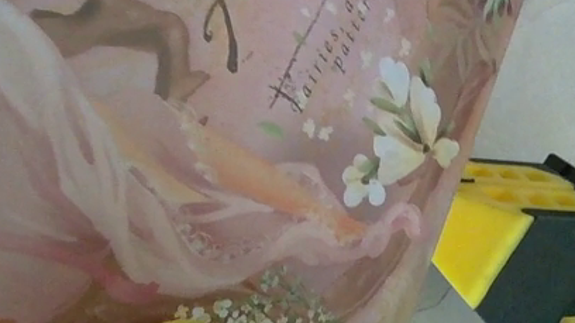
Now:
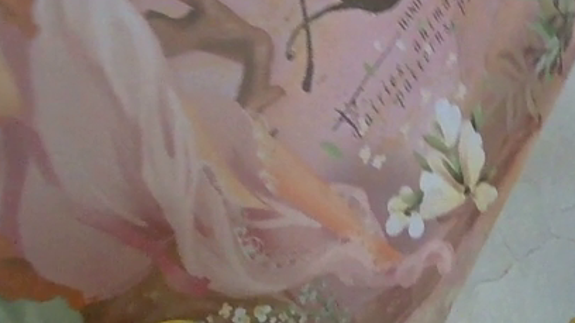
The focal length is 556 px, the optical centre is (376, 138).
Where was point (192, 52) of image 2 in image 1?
moved
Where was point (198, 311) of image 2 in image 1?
moved
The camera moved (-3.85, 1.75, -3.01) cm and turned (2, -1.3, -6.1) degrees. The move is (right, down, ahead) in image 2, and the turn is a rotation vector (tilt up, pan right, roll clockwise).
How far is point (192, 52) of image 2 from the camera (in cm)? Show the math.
Same point in image 1: it moved, so can't triangulate
Estimated depth ≈ 9.3 cm
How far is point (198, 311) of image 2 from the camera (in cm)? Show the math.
Same point in image 1: it moved, so can't triangulate
Estimated depth ≈ 9.6 cm
